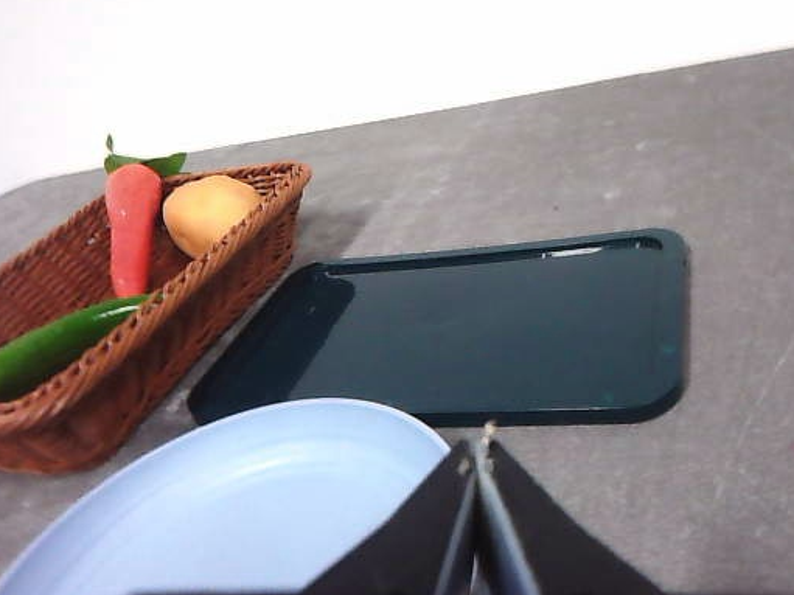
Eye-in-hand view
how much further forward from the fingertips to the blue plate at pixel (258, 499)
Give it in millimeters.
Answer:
159mm
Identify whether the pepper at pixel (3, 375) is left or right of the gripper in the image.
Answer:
left
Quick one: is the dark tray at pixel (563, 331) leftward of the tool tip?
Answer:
no
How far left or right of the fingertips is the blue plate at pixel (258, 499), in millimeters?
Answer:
98mm to the left
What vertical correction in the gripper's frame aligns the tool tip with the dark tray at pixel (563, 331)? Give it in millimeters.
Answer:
64mm down
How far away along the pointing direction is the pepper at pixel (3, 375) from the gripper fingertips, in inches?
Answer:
10.2in
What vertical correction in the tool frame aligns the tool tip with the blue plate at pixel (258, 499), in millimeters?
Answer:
114mm down
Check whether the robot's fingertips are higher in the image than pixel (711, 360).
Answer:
no
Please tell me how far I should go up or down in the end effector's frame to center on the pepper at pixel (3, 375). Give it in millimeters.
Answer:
101mm down
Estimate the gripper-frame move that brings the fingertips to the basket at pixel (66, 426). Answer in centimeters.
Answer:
19.5cm to the left, 9.5cm down and 18.9cm forward
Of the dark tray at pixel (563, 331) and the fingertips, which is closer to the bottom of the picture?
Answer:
the fingertips
